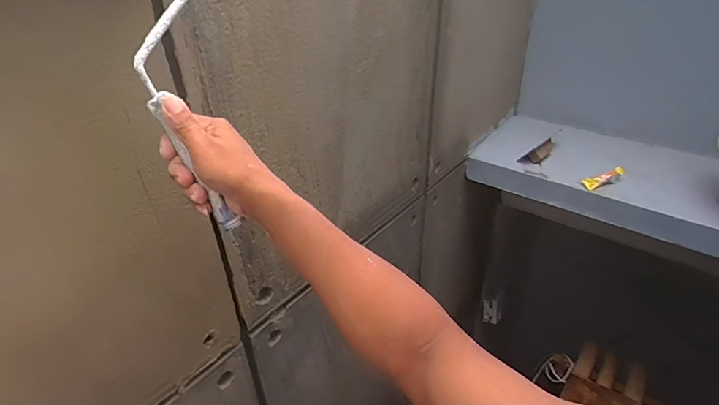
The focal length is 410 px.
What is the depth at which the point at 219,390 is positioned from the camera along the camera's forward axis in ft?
2.402

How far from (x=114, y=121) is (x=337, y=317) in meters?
0.322

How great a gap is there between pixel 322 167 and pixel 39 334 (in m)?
0.468

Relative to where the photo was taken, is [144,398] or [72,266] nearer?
[72,266]

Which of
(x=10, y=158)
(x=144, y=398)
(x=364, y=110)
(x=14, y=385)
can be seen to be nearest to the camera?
(x=10, y=158)

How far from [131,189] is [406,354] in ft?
1.215

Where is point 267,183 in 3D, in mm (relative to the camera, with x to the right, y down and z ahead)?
(-88, -18, 392)

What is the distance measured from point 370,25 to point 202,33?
335 mm

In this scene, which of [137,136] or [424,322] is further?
[137,136]

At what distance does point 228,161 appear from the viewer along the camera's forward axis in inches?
14.87

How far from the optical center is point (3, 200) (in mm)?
401

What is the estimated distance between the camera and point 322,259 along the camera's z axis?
0.398 meters

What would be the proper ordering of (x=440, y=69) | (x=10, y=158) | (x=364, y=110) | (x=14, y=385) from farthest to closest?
1. (x=440, y=69)
2. (x=364, y=110)
3. (x=14, y=385)
4. (x=10, y=158)

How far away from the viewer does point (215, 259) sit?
0.626 meters

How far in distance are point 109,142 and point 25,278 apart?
0.167 m

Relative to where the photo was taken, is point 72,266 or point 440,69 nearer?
point 72,266

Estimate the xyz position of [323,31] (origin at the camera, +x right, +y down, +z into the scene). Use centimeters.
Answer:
(-5.7, -26.9, 64.8)

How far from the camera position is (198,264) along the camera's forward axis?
60.3 centimetres

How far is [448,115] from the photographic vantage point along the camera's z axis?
3.498ft

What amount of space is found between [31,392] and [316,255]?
385 millimetres

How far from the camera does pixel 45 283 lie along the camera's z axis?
451mm

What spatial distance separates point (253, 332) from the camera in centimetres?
75.7

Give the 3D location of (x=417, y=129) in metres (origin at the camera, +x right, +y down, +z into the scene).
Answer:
(0.136, -0.171, 0.969)
